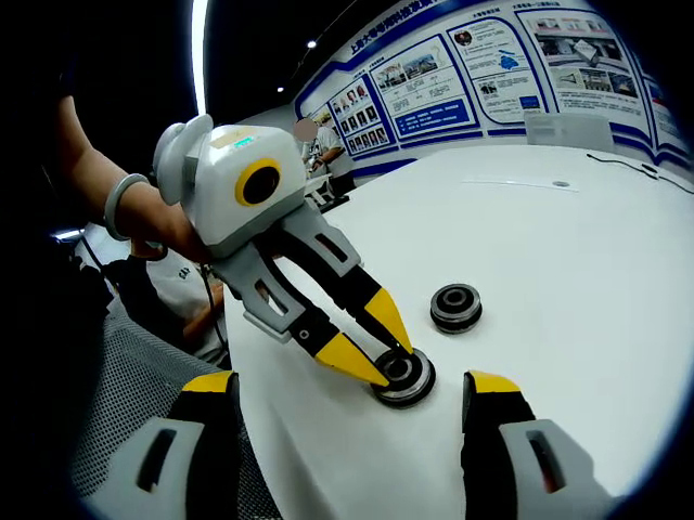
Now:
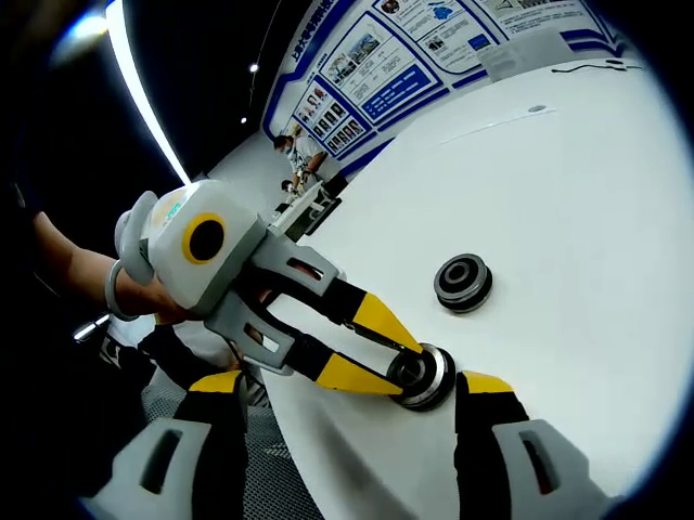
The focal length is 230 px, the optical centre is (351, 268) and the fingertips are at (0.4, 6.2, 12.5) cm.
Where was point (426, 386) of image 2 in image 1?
[409, 385]
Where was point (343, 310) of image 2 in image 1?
[355, 296]
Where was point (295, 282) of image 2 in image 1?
[319, 256]
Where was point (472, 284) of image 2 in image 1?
[465, 310]
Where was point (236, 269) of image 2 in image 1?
[265, 225]
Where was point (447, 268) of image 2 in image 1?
[447, 290]
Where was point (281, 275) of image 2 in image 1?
[307, 246]
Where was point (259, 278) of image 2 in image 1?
[282, 242]
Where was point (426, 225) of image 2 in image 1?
[431, 249]
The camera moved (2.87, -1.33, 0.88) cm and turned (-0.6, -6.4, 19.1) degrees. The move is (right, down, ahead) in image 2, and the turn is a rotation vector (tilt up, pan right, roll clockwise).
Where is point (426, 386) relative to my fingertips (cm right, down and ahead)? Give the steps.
Match in image 1: (409, 385)
Lens distortion: significant, but it mostly cancels in the depth
Without the rotation = (409, 385) rotated by (0.6, 6.4, -19.1) degrees = (473, 356)
Parallax in x = 473 - 426 = 47 px
Pixels from centre = 473 - 351 = 122 px
Depth = (focal length * move right - pixels from centre * move ahead) / parallax = (230 * 2.87 - 122 * 0.88) / 47 = (660.1 - 107.36) / 47 = 552.74 / 47 = 11.8 cm
Right of the camera: about 4.4 cm
Down from the camera: about 7.0 cm
From the fingertips = (right, down, depth) - fingertips = (4.4, 7.0, 11.8) - (0.4, 6.2, 12.5) = (4.0, 0.8, -0.7) cm
Between the fingers? maybe
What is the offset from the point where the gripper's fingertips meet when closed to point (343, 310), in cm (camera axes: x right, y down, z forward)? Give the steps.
Match in image 1: (355, 296)
Lens distortion: small
Without the rotation = (355, 296) rotated by (0.6, 6.4, -19.1) degrees = (389, 287)
Parallax in x = 389 - 343 = 46 px
Pixels from centre = 389 - 351 = 38 px
Depth = (focal length * move right - pixels from centre * move ahead) / parallax = (230 * 2.87 - 38 * 0.88) / 46 = (660.1 - 33.44) / 46 = 626.66 / 46 = 13.6 cm
Right of the camera = (x - centre x) * depth / focal length = (343 - 351) * 13.6 / 230 = -0.5 cm
Down from the camera = (y - centre y) * depth / focal length = (310 - 268) * 13.6 / 230 = 2.5 cm
From the fingertips = (right, down, depth) - fingertips = (-0.5, 2.5, 13.6) - (0.4, 6.2, 12.5) = (-0.9, -3.7, 1.1) cm
Between the fingers? no
